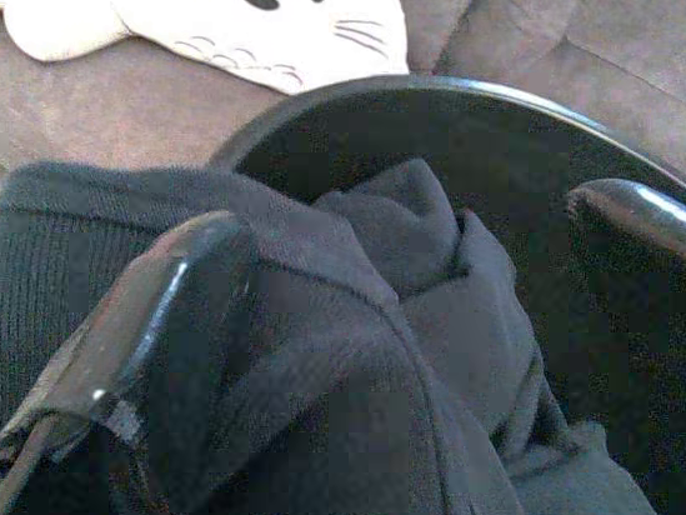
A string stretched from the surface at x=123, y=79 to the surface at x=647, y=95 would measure 28.7 inches.
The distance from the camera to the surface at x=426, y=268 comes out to 8.5 inches.
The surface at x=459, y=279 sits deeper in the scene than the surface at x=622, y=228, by 5.0 inches.
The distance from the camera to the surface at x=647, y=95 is 29.2 inches.
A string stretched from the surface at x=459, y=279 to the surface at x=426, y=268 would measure 0.6 inches.
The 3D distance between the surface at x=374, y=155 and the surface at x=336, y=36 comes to 14.6 inches.
